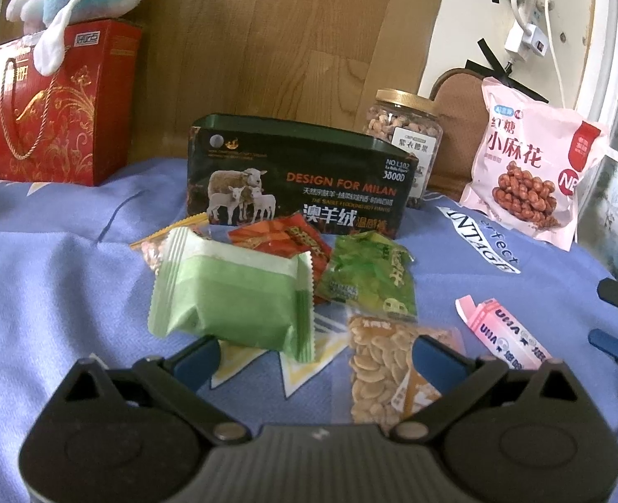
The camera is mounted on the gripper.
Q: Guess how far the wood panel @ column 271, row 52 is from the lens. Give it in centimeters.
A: Roughly 36.0 centimetres from the viewpoint.
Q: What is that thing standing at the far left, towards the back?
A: It is a red gift bag with gold decoration and a cord handle.
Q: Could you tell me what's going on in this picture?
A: A black gripper reaches over a blue cloth holding several wrapped snacks and packets, with a dark box, a jar and some bags behind them.
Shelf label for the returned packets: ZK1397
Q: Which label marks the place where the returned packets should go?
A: Shelf label ZK1397
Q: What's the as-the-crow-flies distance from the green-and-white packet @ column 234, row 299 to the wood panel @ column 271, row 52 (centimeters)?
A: roughly 37.1 centimetres
